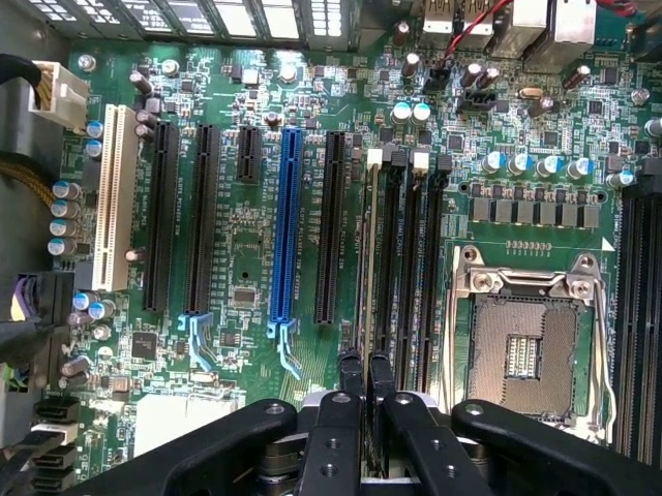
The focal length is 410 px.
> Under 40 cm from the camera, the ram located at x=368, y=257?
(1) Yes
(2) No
1
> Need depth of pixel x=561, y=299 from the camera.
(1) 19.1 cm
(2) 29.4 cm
1
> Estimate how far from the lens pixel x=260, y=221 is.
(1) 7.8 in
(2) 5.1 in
1
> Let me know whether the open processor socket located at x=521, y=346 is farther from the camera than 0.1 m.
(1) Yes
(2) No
1
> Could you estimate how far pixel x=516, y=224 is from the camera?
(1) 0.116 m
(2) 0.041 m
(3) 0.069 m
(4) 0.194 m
4
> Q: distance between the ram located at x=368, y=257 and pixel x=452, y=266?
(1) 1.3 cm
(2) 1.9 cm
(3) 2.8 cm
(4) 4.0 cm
4
